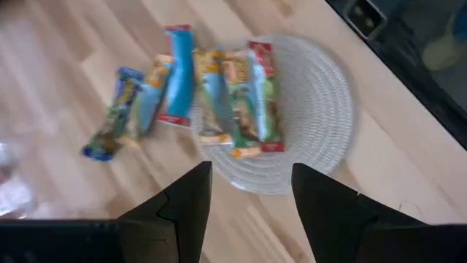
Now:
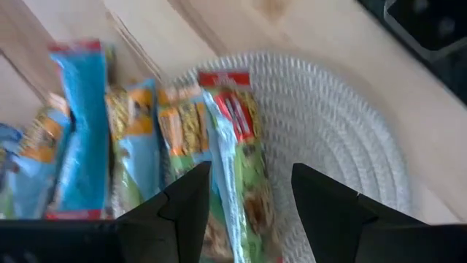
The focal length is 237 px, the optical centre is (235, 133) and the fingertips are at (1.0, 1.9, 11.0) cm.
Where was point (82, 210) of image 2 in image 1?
[176, 115]
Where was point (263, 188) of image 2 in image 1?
[276, 98]
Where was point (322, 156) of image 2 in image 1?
[308, 89]
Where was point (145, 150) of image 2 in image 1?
[216, 81]
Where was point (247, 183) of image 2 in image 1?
[268, 95]
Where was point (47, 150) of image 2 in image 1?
[159, 81]
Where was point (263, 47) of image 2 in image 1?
[280, 32]
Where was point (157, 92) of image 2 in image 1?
[222, 53]
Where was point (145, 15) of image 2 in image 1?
[215, 13]
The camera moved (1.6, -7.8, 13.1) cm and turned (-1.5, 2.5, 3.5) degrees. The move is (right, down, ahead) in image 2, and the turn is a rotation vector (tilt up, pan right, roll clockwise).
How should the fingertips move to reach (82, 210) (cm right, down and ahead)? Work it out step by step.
Match in image 1: (176, 115)
Lens distortion: small
Without the rotation = (176, 115) rotated by (1.5, -2.5, -3.5) degrees = (164, 113)
Parallax in y = 113 - 210 = -97 px
Pixels from centre = 113 - 133 = -20 px
Depth = (focal length * move down - pixels from centre * move ahead) / parallax = (237 * (-7.8) - (-20) * 13.1) / (-97) = (-1848.6 - (-262)) / (-97) = -1586.6 / (-97) = 16.4 cm
Right of the camera = (x - centre x) * depth / focal length = (82 - 235) * 16.4 / 237 = -10.6 cm
Down from the camera = (y - centre y) * depth / focal length = (210 - 133) * 16.4 / 237 = 5.3 cm
Offset = (right, down, depth) - fingertips = (-10.6, 5.3, 16.4) - (1.0, 1.9, 11.0) = (-11.6, 3.4, 5.4) cm
Would closing now pinch that exact spot? no
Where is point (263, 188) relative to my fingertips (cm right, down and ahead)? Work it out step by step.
Match in image 1: (276, 98)
Lens distortion: small
Without the rotation = (276, 98) rotated by (1.5, -2.5, -3.5) degrees = (263, 90)
Parallax in y = 90 - 188 = -98 px
Pixels from centre = 90 - 133 = -43 px
Depth = (focal length * move down - pixels from centre * move ahead) / parallax = (237 * (-7.8) - (-43) * 13.1) / (-98) = (-1848.6 - (-563.3)) / (-98) = -1285.3 / (-98) = 13.1 cm
Right of the camera = (x - centre x) * depth / focal length = (263 - 235) * 13.1 / 237 = 1.5 cm
Down from the camera = (y - centre y) * depth / focal length = (188 - 133) * 13.1 / 237 = 3.0 cm
Offset = (right, down, depth) - fingertips = (1.5, 3.0, 13.1) - (1.0, 1.9, 11.0) = (0.5, 1.1, 2.1) cm
Would closing now pinch that exact spot? no
